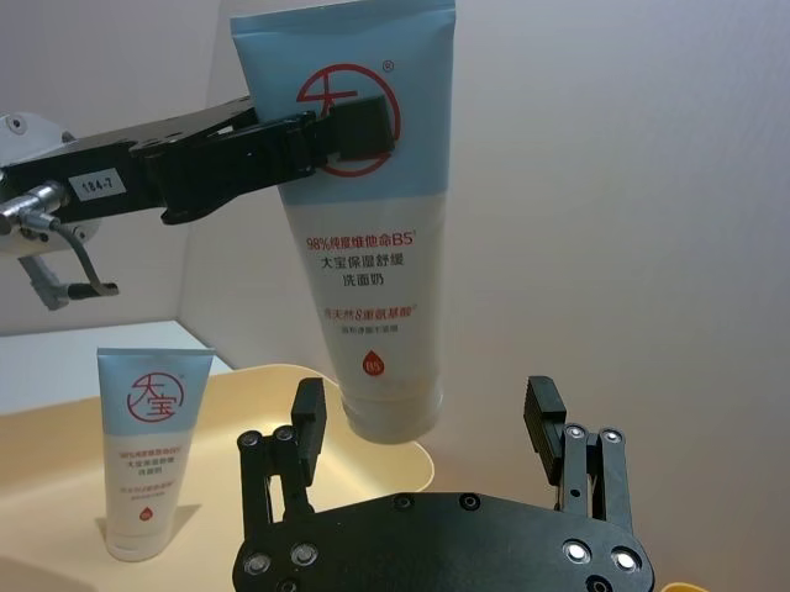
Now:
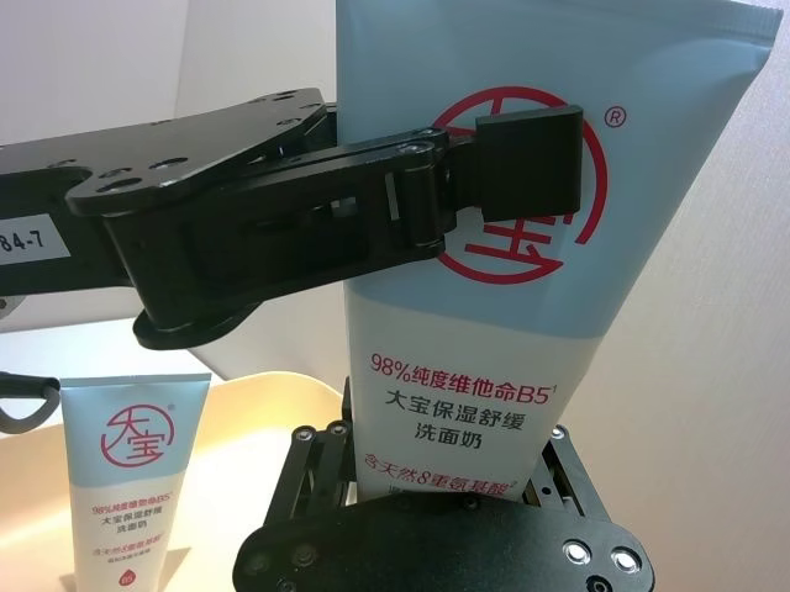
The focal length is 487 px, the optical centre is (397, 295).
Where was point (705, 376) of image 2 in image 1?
[628, 359]
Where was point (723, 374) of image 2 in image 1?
[642, 356]
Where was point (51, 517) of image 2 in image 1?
[90, 473]
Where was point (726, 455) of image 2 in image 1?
[646, 427]
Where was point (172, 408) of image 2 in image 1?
[182, 377]
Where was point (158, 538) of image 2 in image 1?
[171, 484]
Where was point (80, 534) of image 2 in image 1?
[110, 475]
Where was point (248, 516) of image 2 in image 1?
hidden
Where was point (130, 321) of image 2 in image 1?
[163, 323]
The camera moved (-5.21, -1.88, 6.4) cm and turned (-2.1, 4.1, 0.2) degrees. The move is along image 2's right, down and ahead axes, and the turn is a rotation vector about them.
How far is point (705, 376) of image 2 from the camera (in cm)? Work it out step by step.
Same point in image 1: (628, 359)
Lens distortion: small
Without the rotation = (628, 359) rotated by (2.1, -4.1, -0.2) degrees = (586, 339)
Parallax in x = 586 - 705 = -119 px
Pixels from centre = 586 - 397 = 189 px
Depth = (focal length · move right - pixels from centre · move ahead) / parallax = (487 · (-5.21) - 189 · 6.4) / (-119) = (-2537.27 - 1209.6) / (-119) = -3746.87 / (-119) = 31.5 cm
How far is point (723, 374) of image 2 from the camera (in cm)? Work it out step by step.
Same point in image 1: (642, 356)
Lens distortion: small
Without the rotation = (642, 356) rotated by (2.1, -4.1, -0.2) degrees = (599, 336)
Parallax in x = 599 - 723 = -124 px
Pixels from centre = 599 - 397 = 202 px
Depth = (focal length · move right - pixels from centre · move ahead) / parallax = (487 · (-5.21) - 202 · 6.4) / (-124) = (-2537.27 - 1292.8) / (-124) = -3830.07 / (-124) = 30.9 cm
